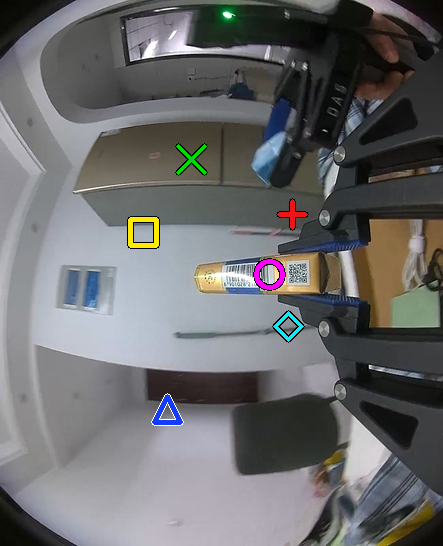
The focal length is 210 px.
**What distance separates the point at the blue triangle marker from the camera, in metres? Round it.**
3.0

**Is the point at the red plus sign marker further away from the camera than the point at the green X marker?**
Yes.

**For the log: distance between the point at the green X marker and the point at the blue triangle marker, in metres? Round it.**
3.8

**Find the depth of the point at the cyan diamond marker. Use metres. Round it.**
1.3

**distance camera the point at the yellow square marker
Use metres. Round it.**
1.4

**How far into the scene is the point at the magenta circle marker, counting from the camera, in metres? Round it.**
0.1

